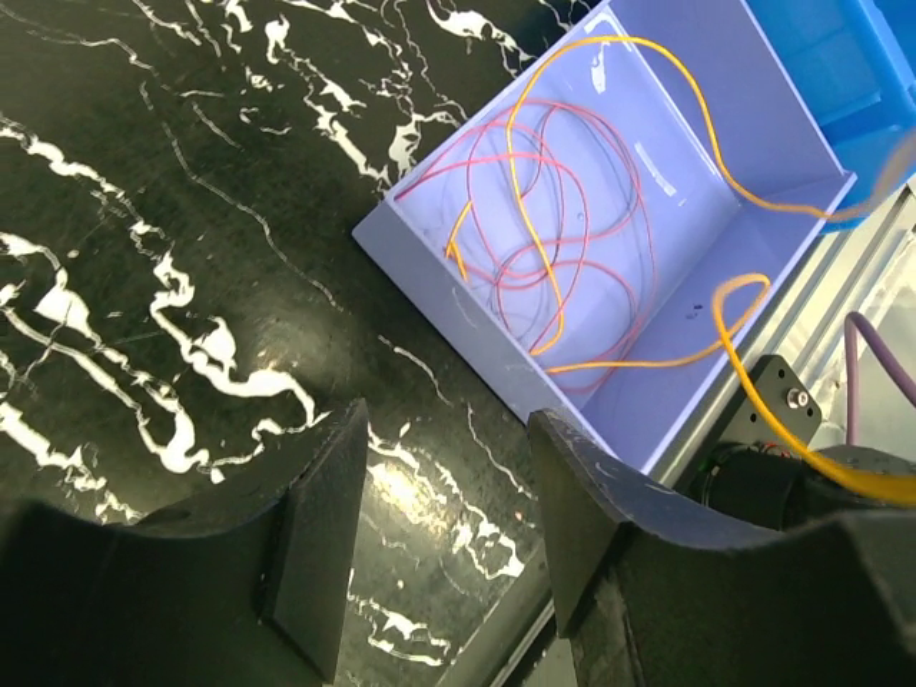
gripper close to the blue bin located at x=848, y=50: should it move right or left to back off?
=> left
Relative to the lilac bin located at x=710, y=236, is the blue bin located at x=848, y=50 on the left or the right in the image?
=> right
Vertical direction only, in the image: which way is the lilac bin located at x=710, y=236 from the blue bin located at x=848, y=50, up or down?
=> down
